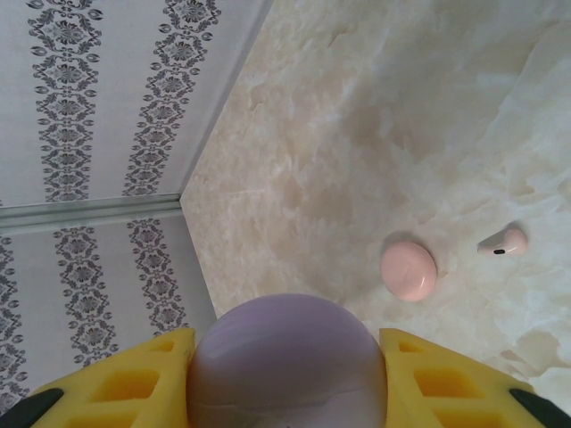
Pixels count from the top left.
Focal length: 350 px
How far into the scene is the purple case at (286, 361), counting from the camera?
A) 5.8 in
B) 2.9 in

B

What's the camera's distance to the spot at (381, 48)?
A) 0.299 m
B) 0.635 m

A

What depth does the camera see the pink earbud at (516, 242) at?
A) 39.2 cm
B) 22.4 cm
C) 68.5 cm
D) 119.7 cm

B

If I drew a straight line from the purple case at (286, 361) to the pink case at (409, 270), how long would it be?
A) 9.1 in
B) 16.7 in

A

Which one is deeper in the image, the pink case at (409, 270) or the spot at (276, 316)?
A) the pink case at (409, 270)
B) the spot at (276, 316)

A

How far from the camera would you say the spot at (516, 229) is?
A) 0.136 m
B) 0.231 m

B

